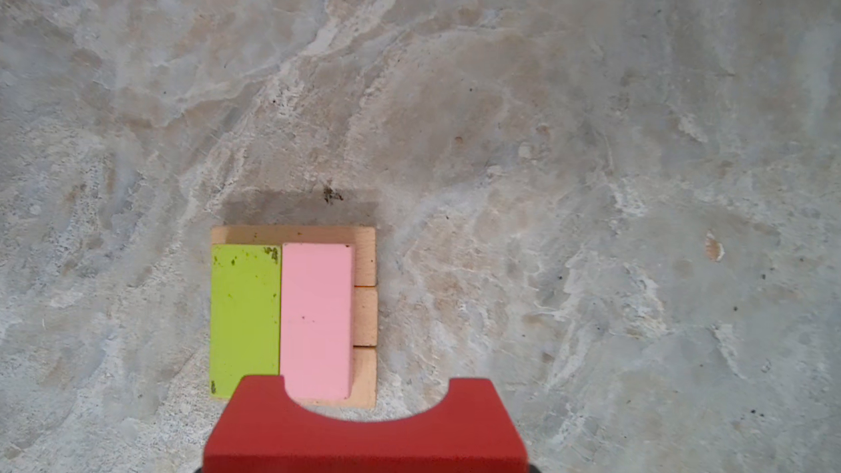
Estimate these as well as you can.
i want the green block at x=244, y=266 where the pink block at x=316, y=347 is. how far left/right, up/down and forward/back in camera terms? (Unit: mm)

30 to the right, 31 down and 2 back

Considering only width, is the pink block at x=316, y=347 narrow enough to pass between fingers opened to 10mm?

no

